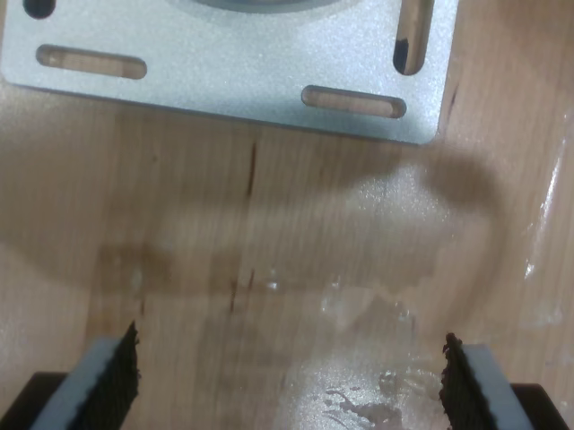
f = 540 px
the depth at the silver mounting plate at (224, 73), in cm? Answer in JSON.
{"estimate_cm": 16.1}
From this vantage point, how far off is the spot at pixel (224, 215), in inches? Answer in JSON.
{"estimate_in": 6.7}
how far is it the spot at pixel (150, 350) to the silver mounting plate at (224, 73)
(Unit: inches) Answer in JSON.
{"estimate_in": 3.5}
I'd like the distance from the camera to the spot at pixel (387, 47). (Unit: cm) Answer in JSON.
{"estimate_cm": 16.1}
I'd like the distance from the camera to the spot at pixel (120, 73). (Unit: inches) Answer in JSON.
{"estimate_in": 6.4}
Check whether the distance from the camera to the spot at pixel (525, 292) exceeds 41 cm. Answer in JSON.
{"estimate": false}
